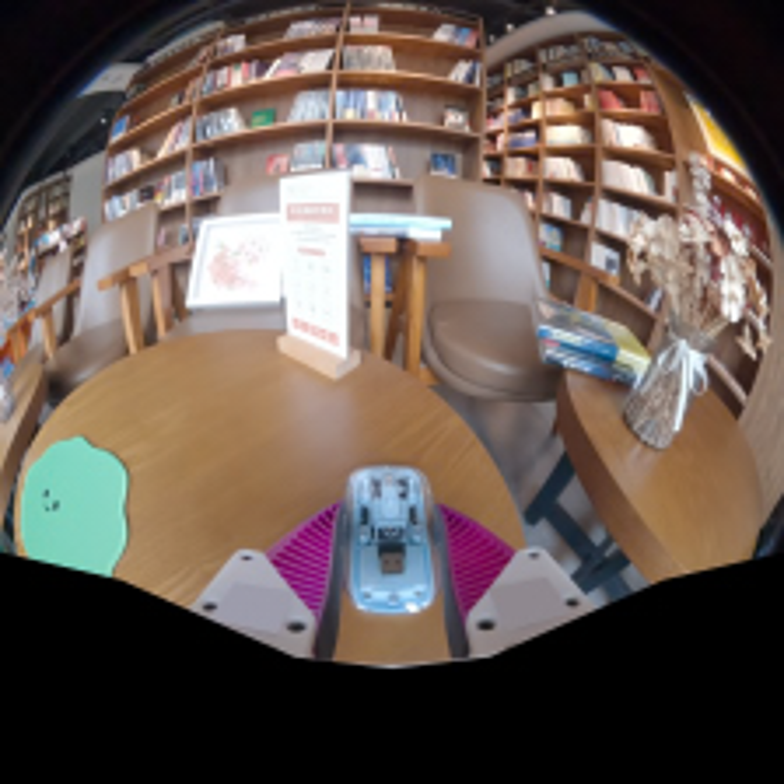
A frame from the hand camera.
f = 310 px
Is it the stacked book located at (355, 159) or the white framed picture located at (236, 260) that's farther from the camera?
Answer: The stacked book
